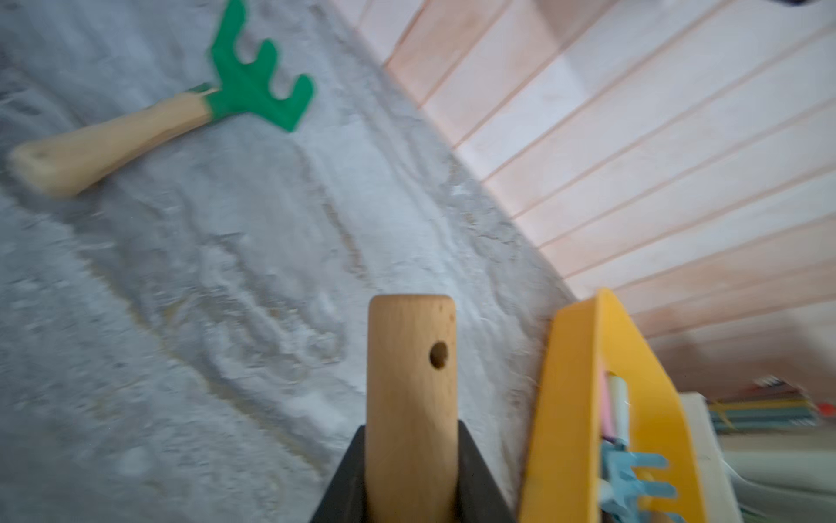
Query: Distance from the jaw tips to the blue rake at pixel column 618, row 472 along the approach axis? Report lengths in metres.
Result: 0.120 m
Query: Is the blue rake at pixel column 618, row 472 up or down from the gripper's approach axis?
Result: down
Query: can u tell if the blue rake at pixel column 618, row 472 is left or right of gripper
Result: right
